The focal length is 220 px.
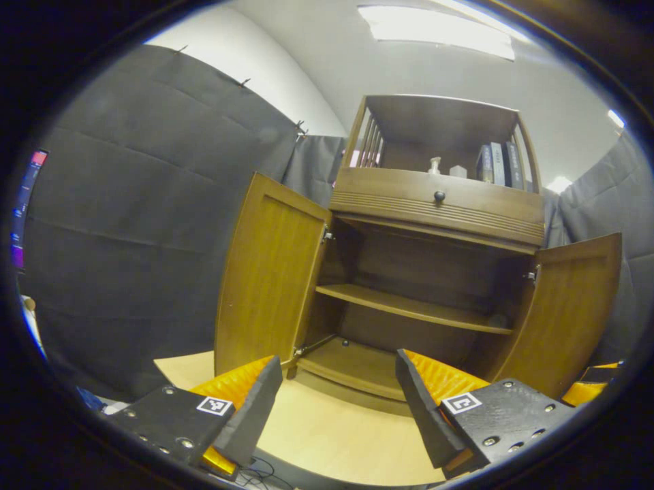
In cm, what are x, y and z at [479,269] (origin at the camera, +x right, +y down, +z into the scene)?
(61.2, 11.2, 71.5)

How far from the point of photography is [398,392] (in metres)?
0.49

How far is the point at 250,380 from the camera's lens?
103mm

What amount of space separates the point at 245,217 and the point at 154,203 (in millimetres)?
726

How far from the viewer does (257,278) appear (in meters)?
0.43

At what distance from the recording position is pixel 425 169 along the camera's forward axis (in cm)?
85.2

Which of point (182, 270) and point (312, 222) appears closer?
point (312, 222)

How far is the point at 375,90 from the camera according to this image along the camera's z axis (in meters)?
1.55

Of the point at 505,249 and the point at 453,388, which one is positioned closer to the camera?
the point at 453,388

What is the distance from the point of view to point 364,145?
732 millimetres

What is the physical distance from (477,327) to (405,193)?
43.8 cm

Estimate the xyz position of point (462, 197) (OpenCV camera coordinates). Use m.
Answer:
(0.345, -0.142, 0.464)

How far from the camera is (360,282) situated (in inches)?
35.70

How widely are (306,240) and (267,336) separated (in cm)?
30.0

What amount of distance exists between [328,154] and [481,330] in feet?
4.31

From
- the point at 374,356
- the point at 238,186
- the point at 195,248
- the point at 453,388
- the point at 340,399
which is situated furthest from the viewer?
the point at 238,186

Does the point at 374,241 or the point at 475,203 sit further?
the point at 374,241

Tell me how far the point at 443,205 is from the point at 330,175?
0.89 m

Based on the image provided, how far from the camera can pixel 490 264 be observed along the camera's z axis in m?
0.69

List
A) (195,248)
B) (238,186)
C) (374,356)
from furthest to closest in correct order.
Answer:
1. (238,186)
2. (195,248)
3. (374,356)

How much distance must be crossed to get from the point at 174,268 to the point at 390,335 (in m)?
1.03

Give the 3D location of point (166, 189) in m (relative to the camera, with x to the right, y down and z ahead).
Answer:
(-0.734, -0.289, 0.761)

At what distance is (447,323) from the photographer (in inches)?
17.33
